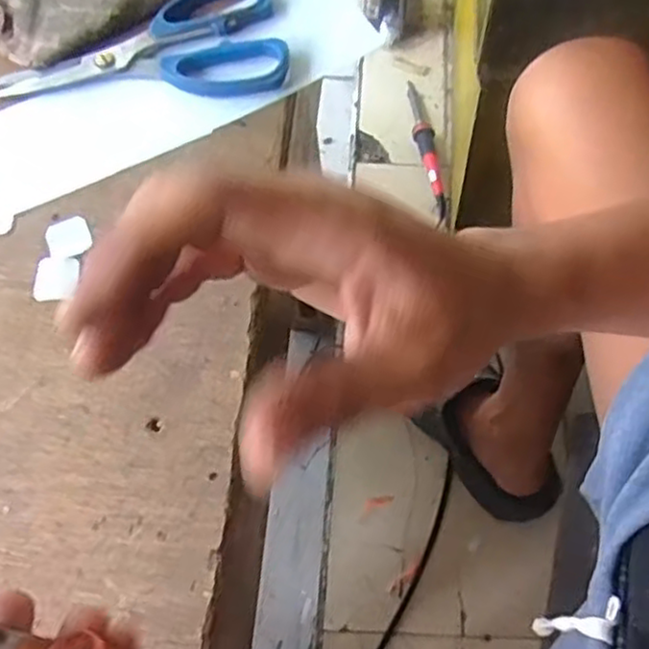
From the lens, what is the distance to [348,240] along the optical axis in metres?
0.20

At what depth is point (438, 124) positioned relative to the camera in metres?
1.03

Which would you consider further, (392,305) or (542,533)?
(542,533)

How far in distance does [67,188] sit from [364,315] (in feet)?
0.92

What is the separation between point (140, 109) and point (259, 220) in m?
0.29

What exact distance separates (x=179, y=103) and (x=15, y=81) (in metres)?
0.10

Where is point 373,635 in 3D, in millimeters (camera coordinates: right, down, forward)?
(56, 328, 768)

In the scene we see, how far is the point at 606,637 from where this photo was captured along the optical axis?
16.10 inches

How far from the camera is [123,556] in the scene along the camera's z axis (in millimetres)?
338

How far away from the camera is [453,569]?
0.79m

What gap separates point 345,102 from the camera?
1.20 metres

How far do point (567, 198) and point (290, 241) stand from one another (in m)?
0.31

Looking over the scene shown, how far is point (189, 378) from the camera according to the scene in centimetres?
37.1

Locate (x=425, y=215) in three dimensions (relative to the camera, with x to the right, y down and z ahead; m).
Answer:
(0.141, -0.148, 0.960)

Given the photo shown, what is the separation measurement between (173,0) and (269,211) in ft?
1.07

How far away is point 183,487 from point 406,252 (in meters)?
0.19

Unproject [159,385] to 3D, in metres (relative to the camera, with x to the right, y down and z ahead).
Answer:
(-0.080, 0.030, 0.370)

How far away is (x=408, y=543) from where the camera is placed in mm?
801

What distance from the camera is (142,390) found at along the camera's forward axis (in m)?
0.37
